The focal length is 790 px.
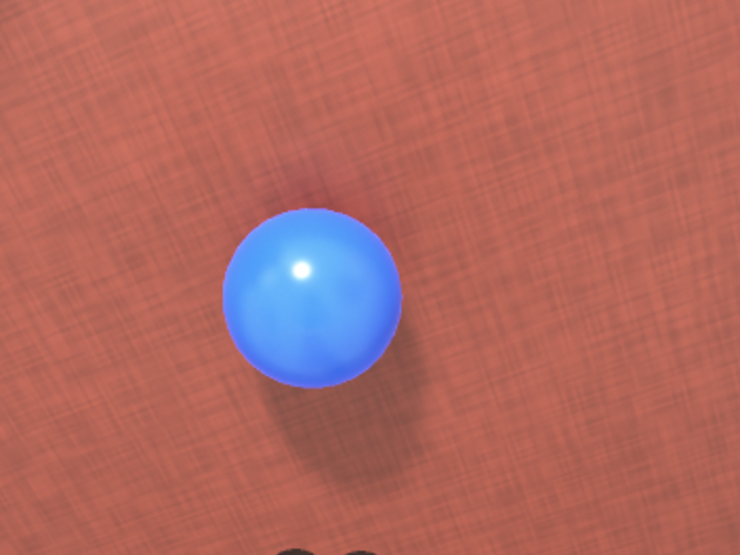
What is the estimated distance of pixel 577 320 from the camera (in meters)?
0.216

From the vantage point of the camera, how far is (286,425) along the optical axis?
0.730 ft

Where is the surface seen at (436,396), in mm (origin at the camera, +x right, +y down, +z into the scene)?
(19, 34, 221)

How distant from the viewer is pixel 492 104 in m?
0.198

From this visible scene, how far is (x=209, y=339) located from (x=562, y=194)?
101 mm

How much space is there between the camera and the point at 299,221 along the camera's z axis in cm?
17.7

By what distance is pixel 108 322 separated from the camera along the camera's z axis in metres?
0.211

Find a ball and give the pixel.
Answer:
[312,297]

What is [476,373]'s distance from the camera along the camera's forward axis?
0.721 ft

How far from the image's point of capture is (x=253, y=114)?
0.197 metres

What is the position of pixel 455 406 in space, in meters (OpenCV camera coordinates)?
(0.024, 0.037, 0.223)

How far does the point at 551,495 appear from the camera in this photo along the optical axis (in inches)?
9.15
